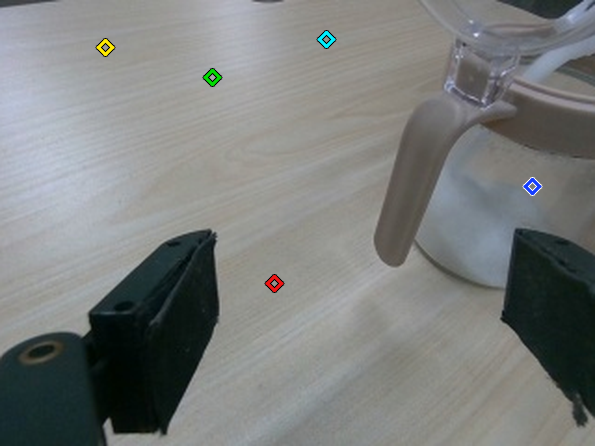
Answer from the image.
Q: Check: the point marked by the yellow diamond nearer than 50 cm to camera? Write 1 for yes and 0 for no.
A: 1
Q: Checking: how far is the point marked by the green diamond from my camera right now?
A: ~32.0 cm
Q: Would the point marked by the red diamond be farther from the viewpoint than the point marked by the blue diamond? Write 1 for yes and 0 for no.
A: 1
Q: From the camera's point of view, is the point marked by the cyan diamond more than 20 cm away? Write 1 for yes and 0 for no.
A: 1
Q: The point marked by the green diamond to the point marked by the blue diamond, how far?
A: ~25.5 cm
